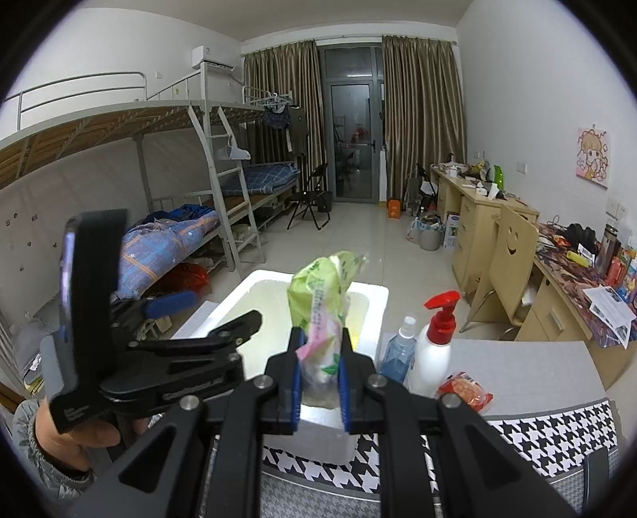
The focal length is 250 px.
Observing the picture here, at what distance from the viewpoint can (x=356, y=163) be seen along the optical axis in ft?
11.45

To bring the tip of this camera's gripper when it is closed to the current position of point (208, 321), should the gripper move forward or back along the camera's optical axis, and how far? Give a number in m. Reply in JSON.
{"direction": "forward", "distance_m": 0.111}

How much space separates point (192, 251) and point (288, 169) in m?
2.23

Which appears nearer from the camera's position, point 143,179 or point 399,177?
point 143,179

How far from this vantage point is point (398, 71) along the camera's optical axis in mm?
2406

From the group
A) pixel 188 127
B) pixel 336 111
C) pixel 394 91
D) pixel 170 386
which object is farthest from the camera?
pixel 336 111

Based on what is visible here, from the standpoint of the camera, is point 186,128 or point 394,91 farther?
point 394,91

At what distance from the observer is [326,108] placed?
3097mm

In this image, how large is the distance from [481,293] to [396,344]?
4.136 feet

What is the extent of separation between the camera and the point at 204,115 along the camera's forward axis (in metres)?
1.43

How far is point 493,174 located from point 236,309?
9.034 ft

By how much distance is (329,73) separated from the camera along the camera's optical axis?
2.81 m

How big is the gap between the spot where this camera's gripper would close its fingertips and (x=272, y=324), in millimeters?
214

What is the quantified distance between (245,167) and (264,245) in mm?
1598

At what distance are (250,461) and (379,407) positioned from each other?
4.5 centimetres

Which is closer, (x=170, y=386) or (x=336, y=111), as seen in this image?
(x=170, y=386)

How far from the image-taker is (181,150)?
89.77 inches

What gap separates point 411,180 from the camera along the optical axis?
2845 mm

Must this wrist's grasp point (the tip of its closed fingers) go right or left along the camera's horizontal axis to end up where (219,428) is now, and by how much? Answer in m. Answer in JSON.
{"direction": "left", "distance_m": 0.034}

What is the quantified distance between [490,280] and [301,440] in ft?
4.27

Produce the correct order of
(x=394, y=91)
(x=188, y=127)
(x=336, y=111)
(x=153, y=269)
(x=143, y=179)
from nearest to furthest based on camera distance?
1. (x=153, y=269)
2. (x=143, y=179)
3. (x=188, y=127)
4. (x=394, y=91)
5. (x=336, y=111)

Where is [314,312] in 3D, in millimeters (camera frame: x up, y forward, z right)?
(-18, 108, -2)

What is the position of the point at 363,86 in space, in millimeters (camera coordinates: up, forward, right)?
(2756, 2828, 666)

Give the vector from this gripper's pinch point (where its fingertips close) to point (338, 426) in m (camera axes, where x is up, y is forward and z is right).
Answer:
(-0.067, 0.011, 0.012)

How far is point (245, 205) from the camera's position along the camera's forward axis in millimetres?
1903

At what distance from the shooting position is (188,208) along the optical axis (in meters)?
1.67

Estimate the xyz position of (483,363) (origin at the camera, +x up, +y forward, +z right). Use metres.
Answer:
(-0.158, 0.331, 0.287)
